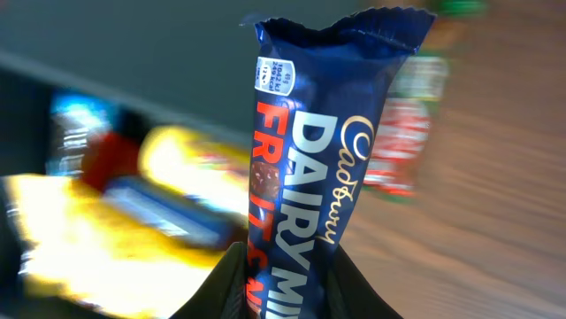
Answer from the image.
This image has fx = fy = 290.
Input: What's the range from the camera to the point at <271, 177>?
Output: 0.069 m.
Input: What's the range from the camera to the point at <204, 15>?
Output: 0.166 m.
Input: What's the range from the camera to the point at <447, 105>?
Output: 0.205 m.
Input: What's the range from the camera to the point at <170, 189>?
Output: 0.187 m.
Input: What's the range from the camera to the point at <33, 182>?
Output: 0.185 m.
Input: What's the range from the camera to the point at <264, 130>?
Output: 0.068 m.
